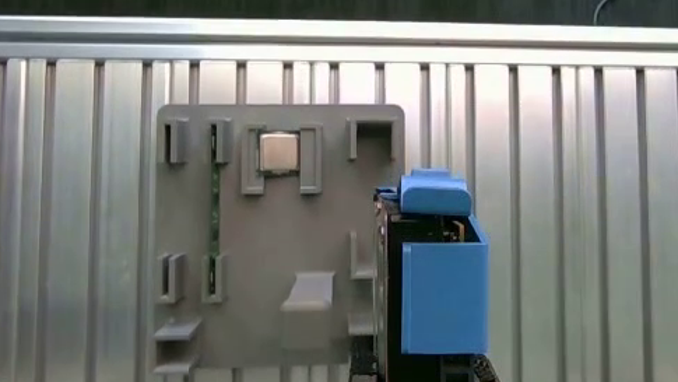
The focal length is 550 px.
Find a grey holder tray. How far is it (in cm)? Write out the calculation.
Position in the image: (264, 274)
Edges: (278, 105), (278, 363)
Size in the image = 363 - 105 = 258 px
Physical size: about 21.2 cm
Depth = focal length * physical size / size in the image = 550 * 21.2 / 258 = 45.2 cm
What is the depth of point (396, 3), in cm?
132.0
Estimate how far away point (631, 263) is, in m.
0.488
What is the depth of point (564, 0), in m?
1.357
